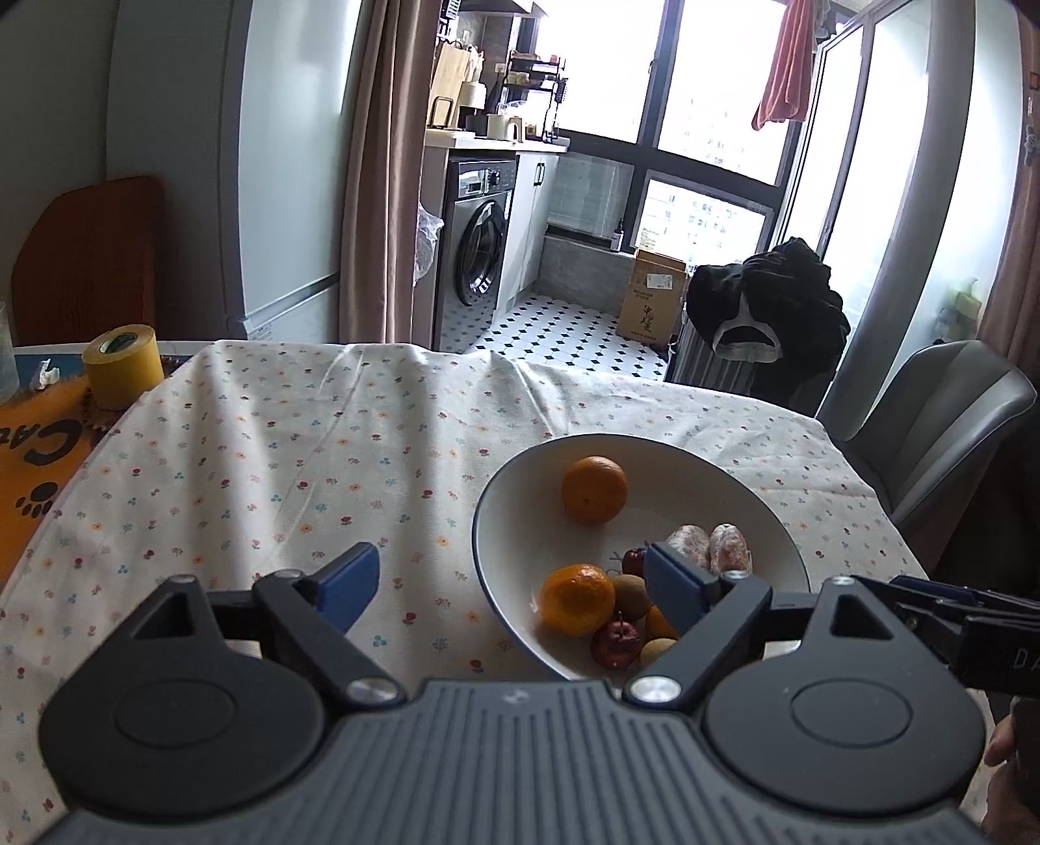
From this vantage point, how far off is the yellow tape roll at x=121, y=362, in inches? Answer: 12.3 in
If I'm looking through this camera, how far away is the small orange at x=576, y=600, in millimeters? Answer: 226 mm
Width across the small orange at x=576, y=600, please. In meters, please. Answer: 0.038 m
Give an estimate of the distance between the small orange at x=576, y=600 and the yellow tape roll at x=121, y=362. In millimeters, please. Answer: 406 mm
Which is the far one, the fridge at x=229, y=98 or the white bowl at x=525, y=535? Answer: the fridge
